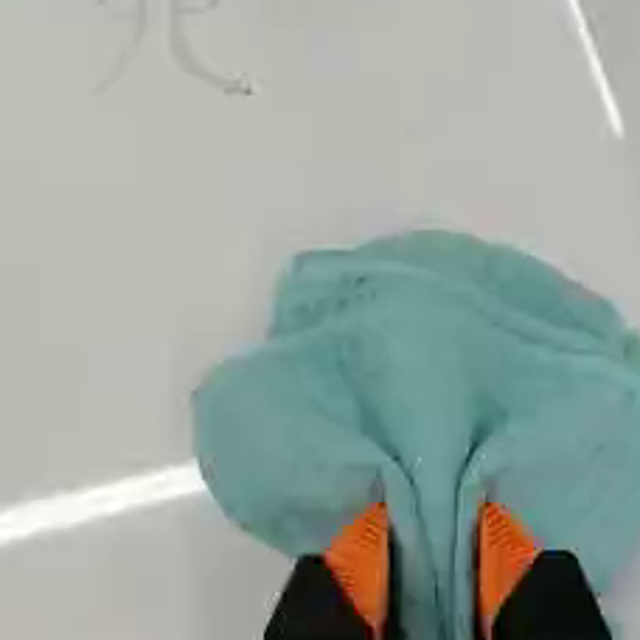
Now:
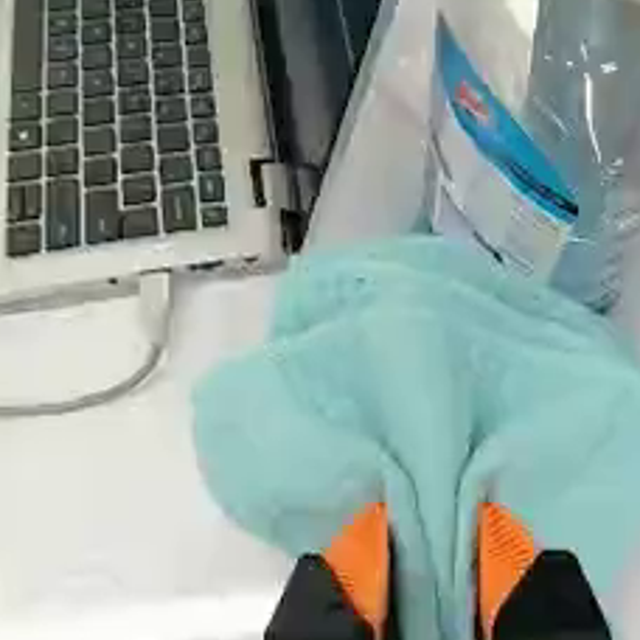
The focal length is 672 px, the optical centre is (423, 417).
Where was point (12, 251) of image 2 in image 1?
out of view
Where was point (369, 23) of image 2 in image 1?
out of view
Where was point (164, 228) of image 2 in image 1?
out of view
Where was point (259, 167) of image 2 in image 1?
out of view
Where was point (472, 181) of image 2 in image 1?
out of view
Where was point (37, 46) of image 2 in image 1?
out of view
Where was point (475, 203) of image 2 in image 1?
out of view
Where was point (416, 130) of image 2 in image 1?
out of view
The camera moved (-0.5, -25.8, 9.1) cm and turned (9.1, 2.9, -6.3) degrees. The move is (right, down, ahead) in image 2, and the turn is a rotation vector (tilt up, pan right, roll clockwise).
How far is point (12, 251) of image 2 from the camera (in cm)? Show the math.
Match in image 1: out of view, so can't triangulate
Depth by eye ~ 30.7 cm
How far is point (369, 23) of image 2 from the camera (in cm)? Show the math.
Match in image 1: out of view, so can't triangulate
Depth by eye ~ 21.3 cm
